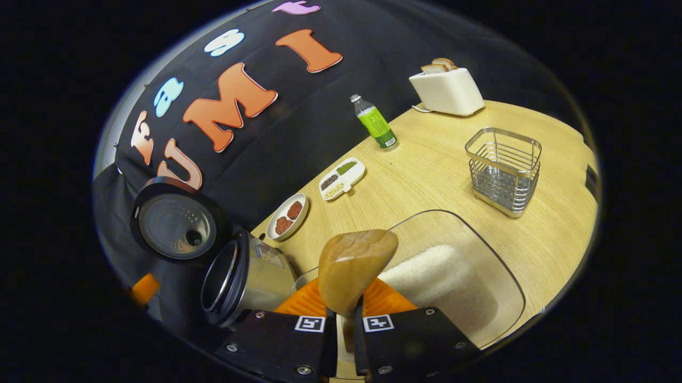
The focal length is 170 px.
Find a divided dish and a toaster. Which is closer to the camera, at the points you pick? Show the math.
Divided dish: at (342, 178), depth ≈ 50.5 cm
Toaster: at (447, 90), depth ≈ 29.8 cm
Comparison: 29.8 < 50.5
Answer: toaster
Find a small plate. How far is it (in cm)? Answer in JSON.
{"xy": [287, 217], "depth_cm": 56.0}
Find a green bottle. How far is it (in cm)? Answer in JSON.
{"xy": [375, 125], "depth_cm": 40.8}
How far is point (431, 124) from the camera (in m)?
0.433
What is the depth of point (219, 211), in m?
0.304
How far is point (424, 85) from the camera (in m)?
0.367
